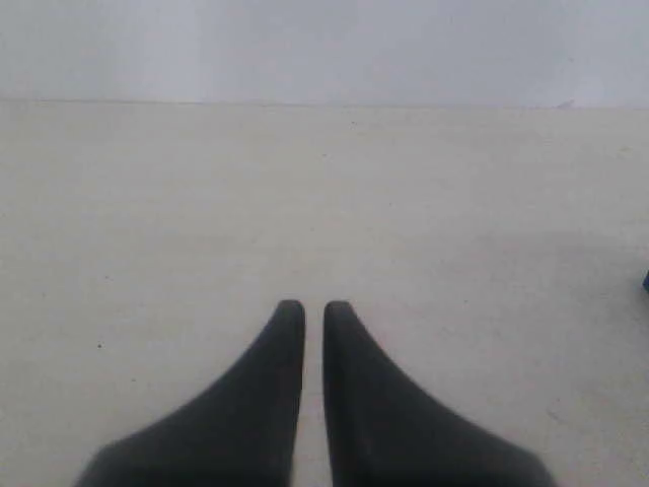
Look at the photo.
Prompt: I want the one farther from the camera, the point at 344,91 or the point at 160,329.
Response: point at 344,91

Prompt: What's the camera's distance to the point at 532,97 (centimetres)?
Response: 66.5

Prompt: Which is more close to camera, the point at 97,432 or the point at 240,343?
Response: point at 97,432

Prompt: Can you tell how far the point at 205,281 is from the camera (centimetres)?
Response: 37.5

Prompt: I'd like to know the distance between the point at 205,281 and the point at 240,343. Report lengths in centimetres.
Response: 6.8

